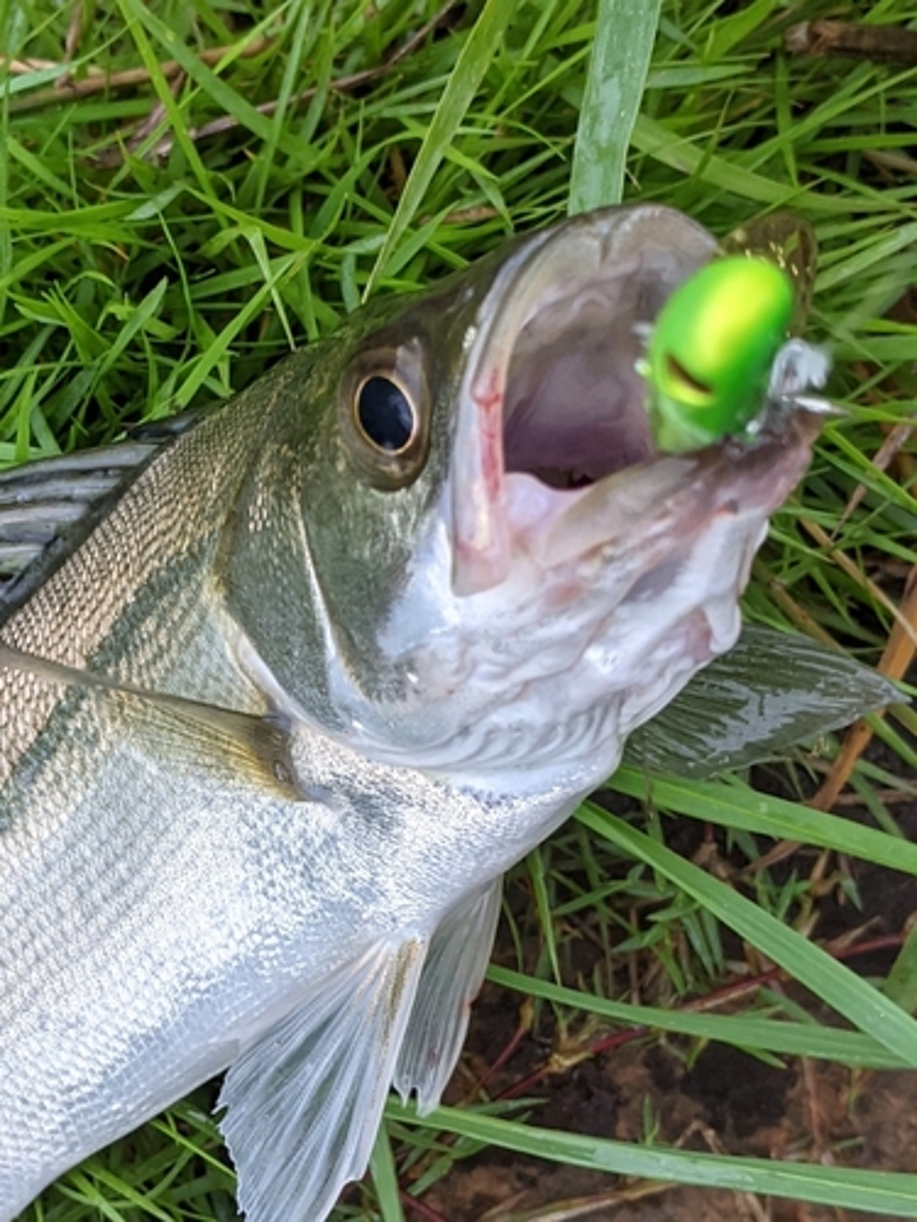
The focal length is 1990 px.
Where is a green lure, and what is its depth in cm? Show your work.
Position in the image: (729, 336)
Opposite edges: (666, 450), (795, 216)
Span in pixels = sqrt((795 - 666)**2 + (450 - 216)**2) = 267 px
Real span ~ 4.0 cm
Depth = focal length * real span / span in pixels = 1990 * 4.0 / 267 = 29.8 cm
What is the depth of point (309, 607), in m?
0.362
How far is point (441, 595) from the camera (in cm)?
32.9
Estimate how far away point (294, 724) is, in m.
0.386
